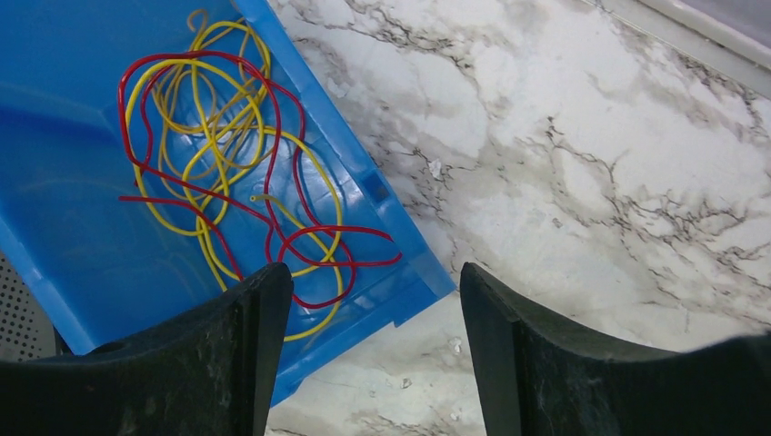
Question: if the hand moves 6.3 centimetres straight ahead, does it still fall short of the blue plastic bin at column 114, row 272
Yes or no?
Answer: No.

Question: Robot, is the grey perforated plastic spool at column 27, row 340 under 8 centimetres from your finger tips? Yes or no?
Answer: No.

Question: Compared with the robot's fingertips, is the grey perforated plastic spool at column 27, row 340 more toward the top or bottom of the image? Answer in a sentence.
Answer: The grey perforated plastic spool at column 27, row 340 is nearer the bottom of the image than the robot's fingertips.

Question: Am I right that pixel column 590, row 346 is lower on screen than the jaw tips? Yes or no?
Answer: Yes.

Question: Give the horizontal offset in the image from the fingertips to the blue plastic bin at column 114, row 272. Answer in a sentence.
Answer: The left/right gap between the gripper fingers and the blue plastic bin at column 114, row 272 measures 13.5 centimetres to the left.

